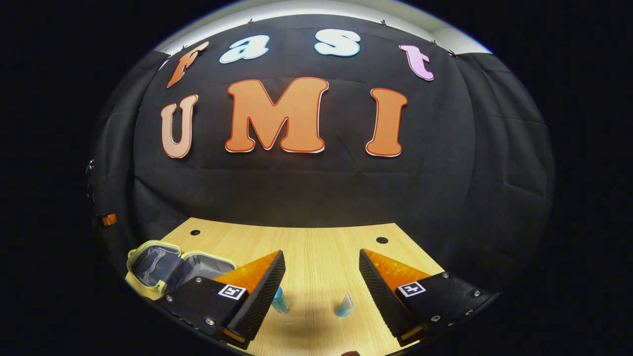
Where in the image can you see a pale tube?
(344, 305)

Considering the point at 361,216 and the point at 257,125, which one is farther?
the point at 361,216

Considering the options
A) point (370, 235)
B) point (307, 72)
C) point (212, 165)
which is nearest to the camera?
point (307, 72)

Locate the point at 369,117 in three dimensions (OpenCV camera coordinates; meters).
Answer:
(0.189, -0.271, 0.518)

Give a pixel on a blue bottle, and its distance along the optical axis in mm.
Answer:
(280, 301), 224 mm

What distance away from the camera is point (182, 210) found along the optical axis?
0.60 m

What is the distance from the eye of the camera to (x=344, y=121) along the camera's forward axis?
0.52 metres

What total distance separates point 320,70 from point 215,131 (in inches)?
18.20

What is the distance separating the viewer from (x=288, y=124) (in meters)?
0.50

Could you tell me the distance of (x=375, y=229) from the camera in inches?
26.70

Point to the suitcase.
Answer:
(180, 267)

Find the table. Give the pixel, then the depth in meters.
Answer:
(316, 242), 0.589 meters

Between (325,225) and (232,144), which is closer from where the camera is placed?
(232,144)

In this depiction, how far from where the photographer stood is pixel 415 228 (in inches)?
29.13

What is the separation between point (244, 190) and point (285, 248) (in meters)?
0.30

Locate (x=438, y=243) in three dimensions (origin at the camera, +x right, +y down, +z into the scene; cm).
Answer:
(72.1, 40.9, 68.1)

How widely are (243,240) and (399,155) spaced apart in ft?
2.45

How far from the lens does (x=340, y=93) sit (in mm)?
476

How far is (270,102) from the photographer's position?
463 millimetres

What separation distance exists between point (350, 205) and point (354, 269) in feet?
0.98

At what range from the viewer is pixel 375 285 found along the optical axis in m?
0.09
